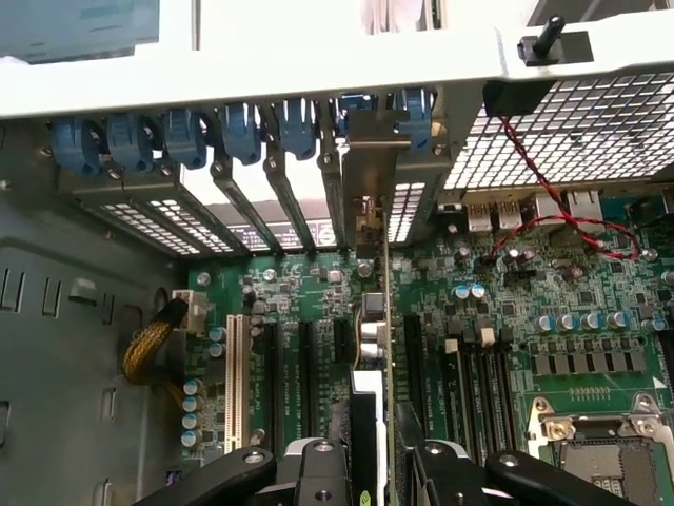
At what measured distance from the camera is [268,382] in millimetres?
240

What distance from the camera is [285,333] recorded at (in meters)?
0.247

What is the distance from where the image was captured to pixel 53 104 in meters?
0.117

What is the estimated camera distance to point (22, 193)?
0.143 meters

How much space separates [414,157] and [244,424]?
6.69 inches

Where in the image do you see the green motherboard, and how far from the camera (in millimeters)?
[504, 305], 243 millimeters

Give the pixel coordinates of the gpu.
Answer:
(384, 349)

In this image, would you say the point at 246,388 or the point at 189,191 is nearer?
the point at 189,191

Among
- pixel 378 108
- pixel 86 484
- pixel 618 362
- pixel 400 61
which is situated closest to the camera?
pixel 400 61

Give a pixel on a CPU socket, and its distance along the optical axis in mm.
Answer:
[601, 443], 220 mm

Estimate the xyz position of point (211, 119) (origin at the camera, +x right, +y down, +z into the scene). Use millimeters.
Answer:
(-45, -49, 148)

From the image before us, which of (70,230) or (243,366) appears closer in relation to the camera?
(70,230)

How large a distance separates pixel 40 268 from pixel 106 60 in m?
0.080

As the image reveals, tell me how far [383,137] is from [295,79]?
0.120 feet

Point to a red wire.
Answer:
[566, 215]

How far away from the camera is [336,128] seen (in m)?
0.152

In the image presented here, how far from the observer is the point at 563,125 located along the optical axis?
0.548 feet

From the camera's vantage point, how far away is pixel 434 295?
9.74 inches

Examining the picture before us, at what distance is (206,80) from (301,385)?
0.174 m

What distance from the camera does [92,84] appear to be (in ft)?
0.387

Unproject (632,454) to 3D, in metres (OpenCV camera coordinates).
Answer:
(0.158, 0.105, 0.218)
